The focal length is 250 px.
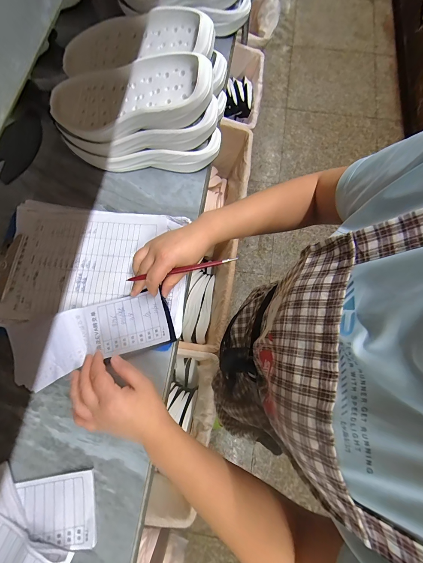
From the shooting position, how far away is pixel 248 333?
0.457 metres

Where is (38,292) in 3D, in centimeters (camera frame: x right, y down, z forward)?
(-27.8, 1.8, 40.2)

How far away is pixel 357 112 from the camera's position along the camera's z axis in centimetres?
176.0

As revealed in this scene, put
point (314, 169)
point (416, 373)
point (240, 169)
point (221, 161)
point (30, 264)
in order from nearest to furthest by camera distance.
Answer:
1. point (416, 373)
2. point (30, 264)
3. point (240, 169)
4. point (221, 161)
5. point (314, 169)

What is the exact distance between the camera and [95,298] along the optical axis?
1.317ft

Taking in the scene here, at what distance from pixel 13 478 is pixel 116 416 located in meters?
0.197

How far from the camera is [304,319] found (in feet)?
0.770

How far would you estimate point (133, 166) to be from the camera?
47.6 centimetres

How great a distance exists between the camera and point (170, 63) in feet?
1.229

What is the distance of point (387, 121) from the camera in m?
1.726

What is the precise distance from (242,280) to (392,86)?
5.934 feet

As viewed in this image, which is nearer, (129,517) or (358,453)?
(358,453)

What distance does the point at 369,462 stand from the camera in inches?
6.52

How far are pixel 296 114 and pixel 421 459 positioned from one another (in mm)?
2148

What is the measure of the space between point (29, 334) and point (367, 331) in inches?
17.59

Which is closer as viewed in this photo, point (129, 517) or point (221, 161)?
point (129, 517)

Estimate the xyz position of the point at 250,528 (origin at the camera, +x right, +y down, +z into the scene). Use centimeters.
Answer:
(4.0, 25.4, 25.8)

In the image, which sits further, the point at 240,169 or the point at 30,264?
the point at 240,169

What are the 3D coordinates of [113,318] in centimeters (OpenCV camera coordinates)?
(-15.2, 5.8, 39.0)

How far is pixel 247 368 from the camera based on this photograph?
0.404 metres

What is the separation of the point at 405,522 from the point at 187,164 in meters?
0.506

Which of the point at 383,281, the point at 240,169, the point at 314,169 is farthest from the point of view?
the point at 314,169

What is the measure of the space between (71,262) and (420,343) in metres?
0.454
